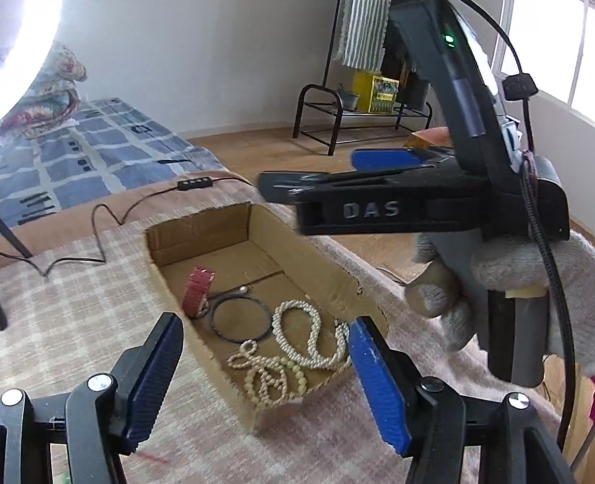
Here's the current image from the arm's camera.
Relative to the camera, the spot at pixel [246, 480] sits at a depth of 0.206 meters.
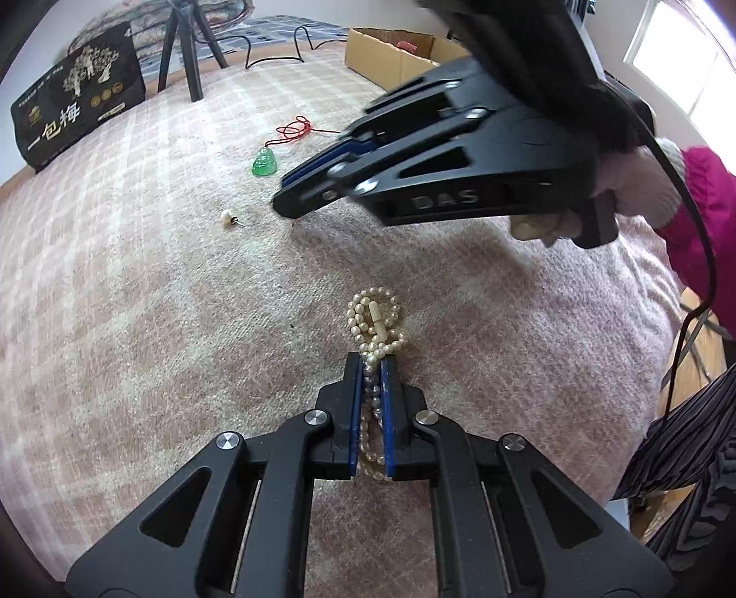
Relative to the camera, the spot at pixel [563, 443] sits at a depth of 0.114 meters.
